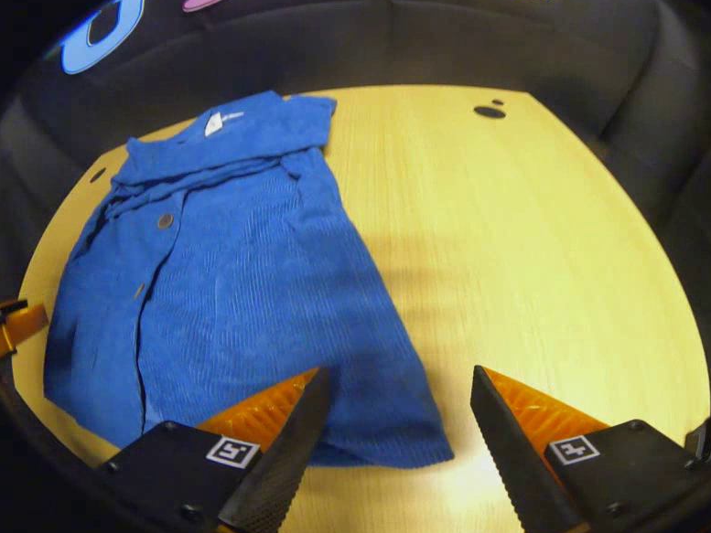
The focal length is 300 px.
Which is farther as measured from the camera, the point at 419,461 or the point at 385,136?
the point at 385,136

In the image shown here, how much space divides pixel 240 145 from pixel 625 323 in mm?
507

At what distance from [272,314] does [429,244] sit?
0.468ft

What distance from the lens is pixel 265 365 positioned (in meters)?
0.185

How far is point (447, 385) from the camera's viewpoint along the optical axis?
6.79 inches

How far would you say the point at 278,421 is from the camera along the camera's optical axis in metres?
0.098

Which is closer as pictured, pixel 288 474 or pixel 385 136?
pixel 288 474

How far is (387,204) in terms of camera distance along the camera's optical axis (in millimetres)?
279

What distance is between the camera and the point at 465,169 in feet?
0.986

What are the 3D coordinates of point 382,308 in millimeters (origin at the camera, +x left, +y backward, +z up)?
(-19, -200, -33)

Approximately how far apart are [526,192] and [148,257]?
41.0 cm

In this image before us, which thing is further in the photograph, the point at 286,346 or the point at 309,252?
the point at 309,252

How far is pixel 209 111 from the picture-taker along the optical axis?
49.3 centimetres

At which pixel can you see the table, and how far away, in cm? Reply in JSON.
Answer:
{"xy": [522, 250], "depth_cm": 22.6}

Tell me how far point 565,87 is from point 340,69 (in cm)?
48.4

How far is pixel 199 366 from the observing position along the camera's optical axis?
184 mm

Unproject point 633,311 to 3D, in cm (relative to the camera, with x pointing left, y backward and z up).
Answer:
(-24.4, -17.0, -4.7)

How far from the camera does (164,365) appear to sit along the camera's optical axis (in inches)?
7.14
